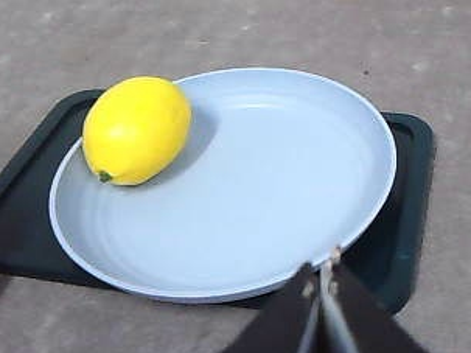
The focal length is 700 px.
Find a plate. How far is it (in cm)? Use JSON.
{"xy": [283, 171], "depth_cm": 43.0}
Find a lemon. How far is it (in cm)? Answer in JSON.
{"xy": [134, 131], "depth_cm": 40.2}
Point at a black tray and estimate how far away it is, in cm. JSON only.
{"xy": [6, 234], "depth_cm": 41.2}
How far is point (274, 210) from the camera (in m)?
0.41
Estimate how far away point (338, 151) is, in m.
0.43
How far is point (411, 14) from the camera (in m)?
0.58
